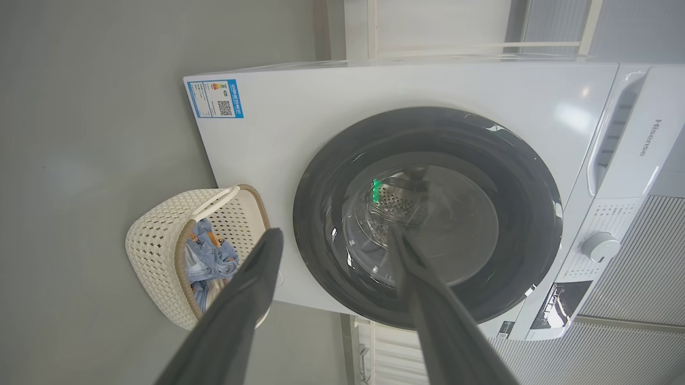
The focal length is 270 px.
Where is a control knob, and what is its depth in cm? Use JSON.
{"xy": [599, 247], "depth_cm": 43.3}
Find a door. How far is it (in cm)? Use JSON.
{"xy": [321, 213], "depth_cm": 50.6}
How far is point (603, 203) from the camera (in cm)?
41.3
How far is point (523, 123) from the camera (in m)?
0.39
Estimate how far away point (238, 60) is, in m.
0.65
